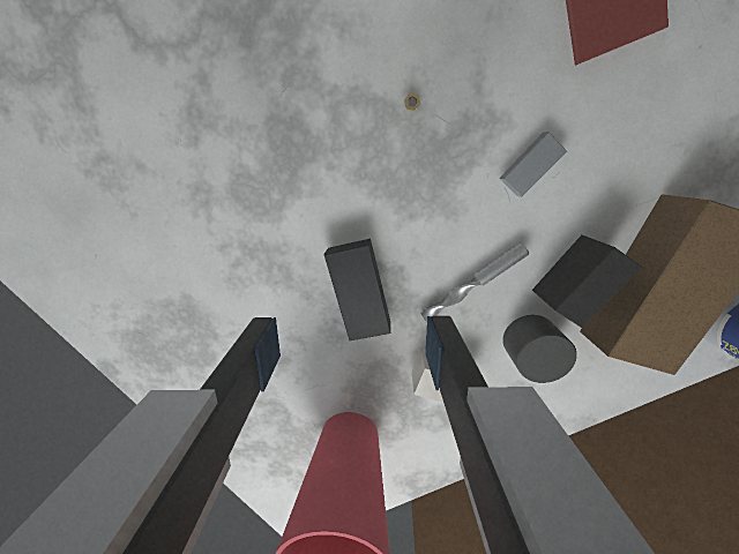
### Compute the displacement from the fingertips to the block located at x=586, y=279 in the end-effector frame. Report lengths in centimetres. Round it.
right by 15, up by 2, forward by 5

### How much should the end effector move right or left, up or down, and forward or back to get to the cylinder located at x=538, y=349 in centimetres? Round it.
right by 14, down by 4, forward by 5

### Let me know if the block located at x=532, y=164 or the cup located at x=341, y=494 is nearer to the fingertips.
cup

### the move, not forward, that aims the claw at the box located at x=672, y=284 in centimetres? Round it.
right by 21, up by 1

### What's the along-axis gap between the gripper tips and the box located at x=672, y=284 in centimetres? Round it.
4

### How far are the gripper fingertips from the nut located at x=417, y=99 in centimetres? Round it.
16

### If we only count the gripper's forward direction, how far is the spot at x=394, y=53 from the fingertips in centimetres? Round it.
9

